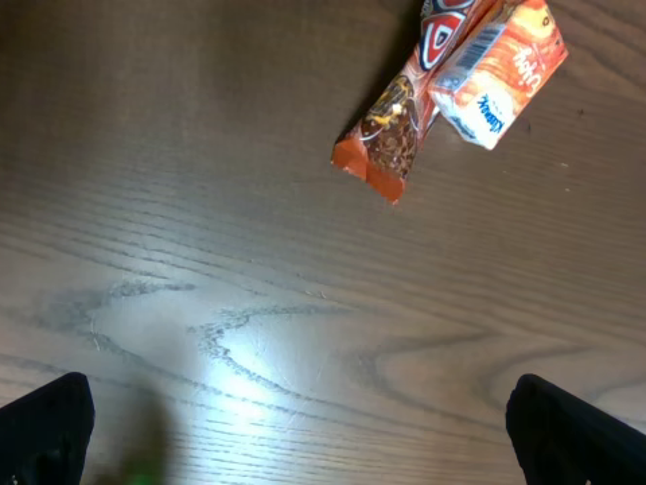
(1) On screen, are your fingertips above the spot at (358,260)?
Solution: No.
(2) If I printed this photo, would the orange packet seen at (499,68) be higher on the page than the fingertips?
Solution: Yes.
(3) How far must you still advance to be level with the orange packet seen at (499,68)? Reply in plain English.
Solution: The approach depth from the fingertips to the orange packet seen at (499,68) is about 0.180 meters.
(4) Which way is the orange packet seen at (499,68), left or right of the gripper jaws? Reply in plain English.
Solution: To grasp the orange packet seen at (499,68), the jaws have to slide right.
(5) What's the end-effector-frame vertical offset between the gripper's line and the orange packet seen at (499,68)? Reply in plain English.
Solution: In the gripper's frame, the orange packet seen at (499,68) sits relative to its pointing line, up or down, at 0.054 meters up.
